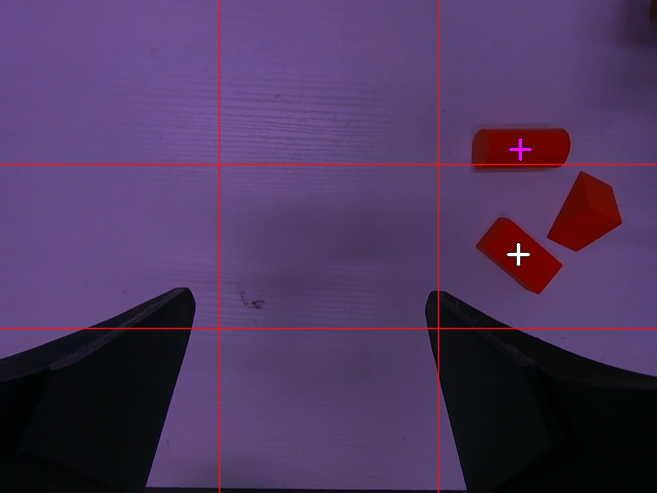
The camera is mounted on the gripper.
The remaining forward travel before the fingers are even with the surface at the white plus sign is 7.9cm.
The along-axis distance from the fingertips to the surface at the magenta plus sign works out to 11.2cm.
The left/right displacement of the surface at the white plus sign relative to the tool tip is 12.9cm to the right.
